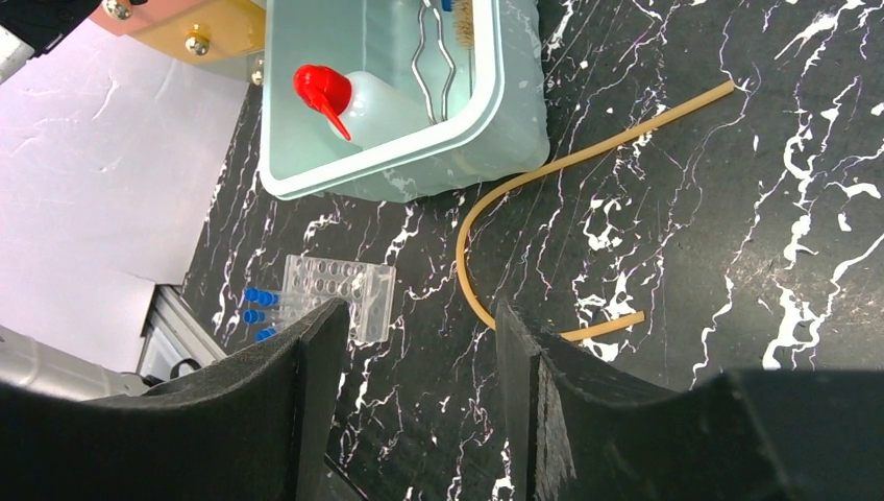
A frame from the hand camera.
Question: To back off from the bottle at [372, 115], should the gripper slide right or left?
Answer: right

Question: If the robot moves its gripper to the right, does the gripper move toward the red cap at [323, 88]? Answer yes or no.
Answer: no

